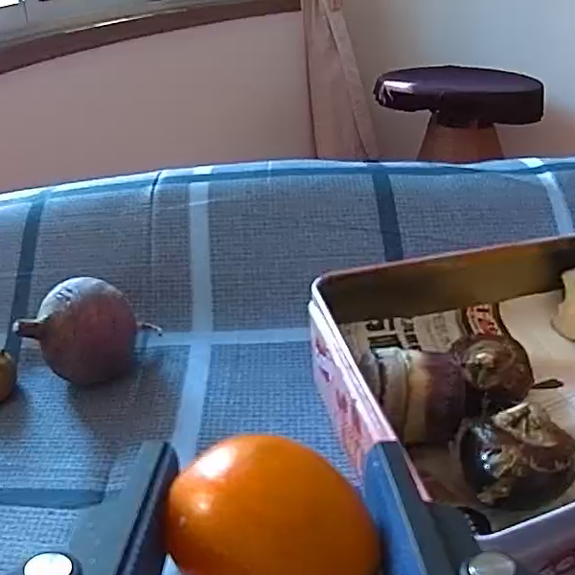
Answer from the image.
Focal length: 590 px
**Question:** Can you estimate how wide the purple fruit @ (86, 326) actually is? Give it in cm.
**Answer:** 4.8 cm.

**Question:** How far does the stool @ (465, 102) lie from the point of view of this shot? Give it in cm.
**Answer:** 173.3 cm.

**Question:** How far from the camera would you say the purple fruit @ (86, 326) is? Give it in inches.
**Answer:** 10.0 in.

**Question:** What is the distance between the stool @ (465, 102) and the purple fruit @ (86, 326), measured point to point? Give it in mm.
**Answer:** 1775 mm.

